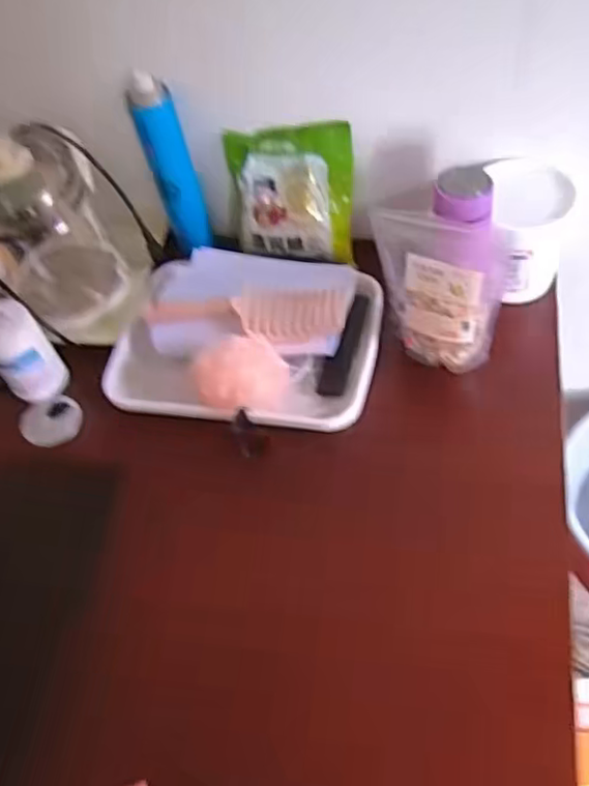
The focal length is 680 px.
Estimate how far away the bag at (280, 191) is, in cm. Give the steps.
Edge pixels: (301, 123), (302, 259)
Physical size ≈ 17.2 cm
Apparent size = √((302 − 301)² + (259 − 123)²) = 136 px
Depth = focal length × physical size / apparent size = 680 × 17.2 / 136 = 86.0 cm
